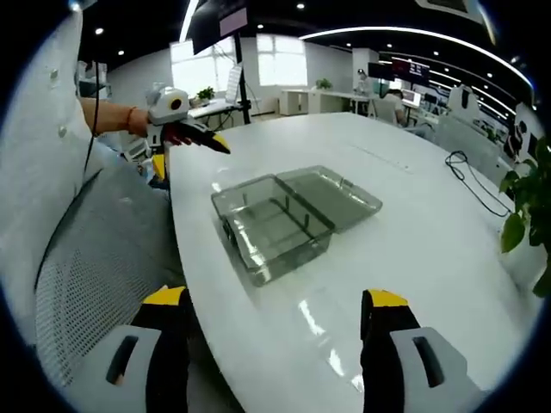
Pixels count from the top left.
depth check: the surface at (411, 96) vs the surface at (375, 246), which is farther
Answer in JSON.
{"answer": "surface at (411, 96)"}
Say which is nearer to the lens: the surface at (336, 255) or the surface at (359, 175). Answer in JSON.
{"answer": "surface at (336, 255)"}
Between the surface at (170, 83) and the surface at (307, 78), which is further from where the shot was taken? Answer in JSON.
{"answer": "surface at (307, 78)"}
